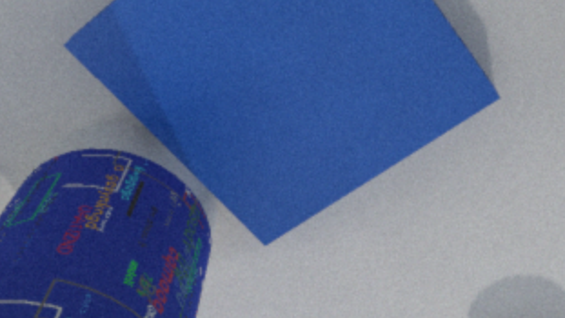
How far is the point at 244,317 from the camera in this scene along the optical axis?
0.790 feet

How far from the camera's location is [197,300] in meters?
0.18

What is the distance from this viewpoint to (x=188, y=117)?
19.3cm

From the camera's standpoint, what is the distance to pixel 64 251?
0.15 meters

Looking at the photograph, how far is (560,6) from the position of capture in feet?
0.59

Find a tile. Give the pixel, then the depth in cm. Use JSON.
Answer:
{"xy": [286, 48], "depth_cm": 18.1}

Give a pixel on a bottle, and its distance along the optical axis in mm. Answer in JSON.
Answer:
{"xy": [66, 317], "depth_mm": 138}
